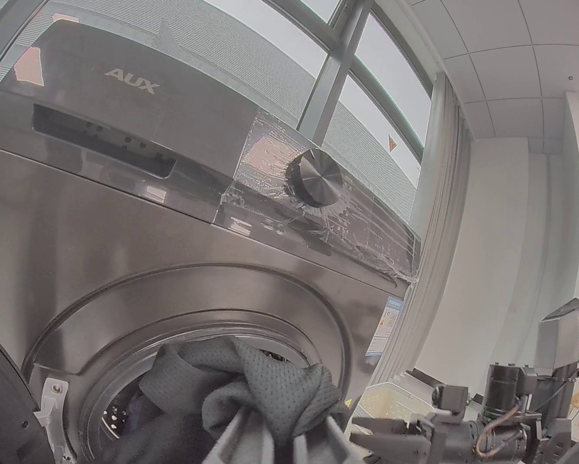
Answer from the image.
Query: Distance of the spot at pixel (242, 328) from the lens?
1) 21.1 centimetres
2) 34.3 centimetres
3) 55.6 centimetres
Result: 1) 21.1 centimetres
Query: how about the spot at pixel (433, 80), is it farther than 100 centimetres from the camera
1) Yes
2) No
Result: 1) Yes
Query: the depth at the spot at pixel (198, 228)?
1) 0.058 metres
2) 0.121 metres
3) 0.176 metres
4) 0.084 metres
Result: 3) 0.176 metres
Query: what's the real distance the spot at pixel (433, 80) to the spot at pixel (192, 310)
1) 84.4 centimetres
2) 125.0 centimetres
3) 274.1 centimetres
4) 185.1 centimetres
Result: 3) 274.1 centimetres
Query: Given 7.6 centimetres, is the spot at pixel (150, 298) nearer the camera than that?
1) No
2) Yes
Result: 1) No
